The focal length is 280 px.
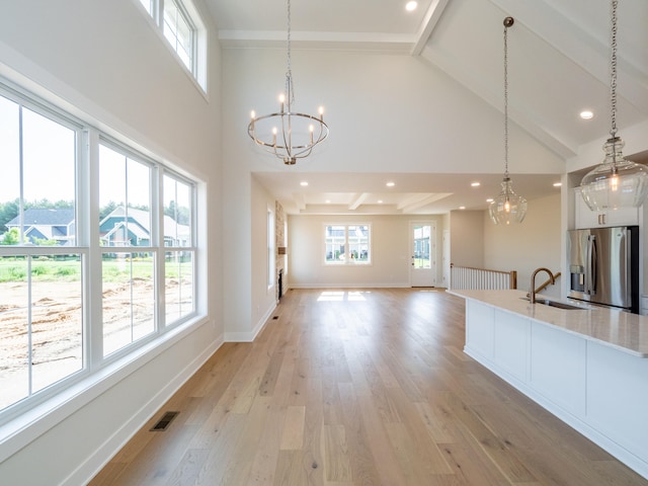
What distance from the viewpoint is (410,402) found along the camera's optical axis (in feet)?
8.45

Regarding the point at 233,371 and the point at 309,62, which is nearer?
the point at 233,371

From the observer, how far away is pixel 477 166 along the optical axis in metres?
4.33

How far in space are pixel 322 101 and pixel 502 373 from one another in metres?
4.16

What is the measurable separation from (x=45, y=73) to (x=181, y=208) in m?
1.92

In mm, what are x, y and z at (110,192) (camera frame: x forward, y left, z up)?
(2133, 1608, 378)

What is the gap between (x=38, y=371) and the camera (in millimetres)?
1568

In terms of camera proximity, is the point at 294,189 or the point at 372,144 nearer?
the point at 372,144

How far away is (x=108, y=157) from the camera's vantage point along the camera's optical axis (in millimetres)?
2107

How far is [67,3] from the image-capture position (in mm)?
1601

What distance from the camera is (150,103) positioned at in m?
2.39

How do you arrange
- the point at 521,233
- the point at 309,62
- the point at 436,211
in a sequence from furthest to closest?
the point at 436,211
the point at 521,233
the point at 309,62

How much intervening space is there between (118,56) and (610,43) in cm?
433

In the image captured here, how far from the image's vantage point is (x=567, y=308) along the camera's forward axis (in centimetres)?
279

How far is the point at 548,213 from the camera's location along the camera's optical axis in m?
6.35

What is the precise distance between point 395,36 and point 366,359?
4.45m

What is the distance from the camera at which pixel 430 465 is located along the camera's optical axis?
1837 millimetres

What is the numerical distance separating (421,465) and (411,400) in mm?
792

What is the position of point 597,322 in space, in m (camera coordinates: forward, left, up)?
(2.11, -2.05, -0.59)

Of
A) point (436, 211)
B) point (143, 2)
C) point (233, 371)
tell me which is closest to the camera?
point (143, 2)

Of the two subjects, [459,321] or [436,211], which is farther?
[436,211]

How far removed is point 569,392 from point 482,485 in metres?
1.24

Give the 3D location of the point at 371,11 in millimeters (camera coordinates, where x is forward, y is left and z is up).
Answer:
(3627, -604, 2968)
